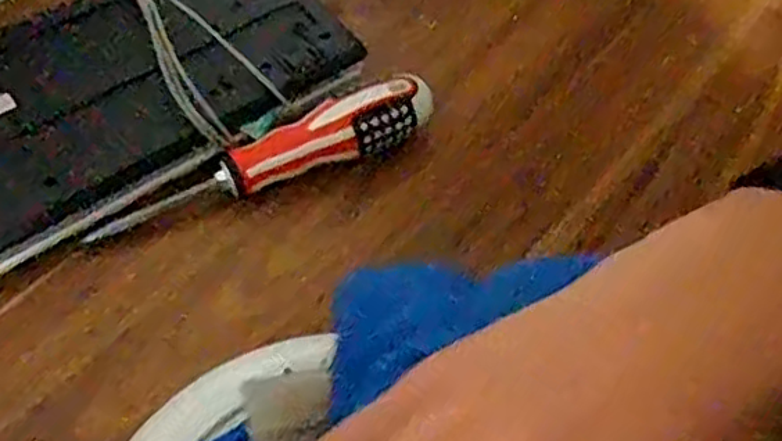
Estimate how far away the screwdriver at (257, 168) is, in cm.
39.8
